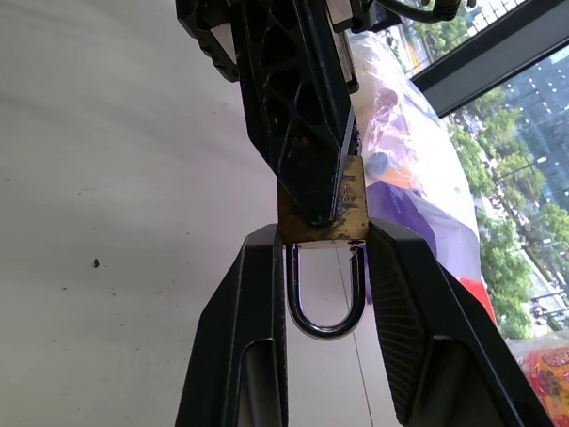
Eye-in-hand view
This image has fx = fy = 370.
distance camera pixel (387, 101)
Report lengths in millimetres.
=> 475 millimetres.
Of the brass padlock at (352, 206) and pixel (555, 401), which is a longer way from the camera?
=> Pixel (555, 401).
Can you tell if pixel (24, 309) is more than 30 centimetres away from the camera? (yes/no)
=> No.
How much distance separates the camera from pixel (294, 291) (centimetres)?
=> 10 centimetres.
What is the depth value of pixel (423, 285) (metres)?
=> 0.07 metres.
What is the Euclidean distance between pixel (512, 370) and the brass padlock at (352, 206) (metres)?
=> 0.05 metres.
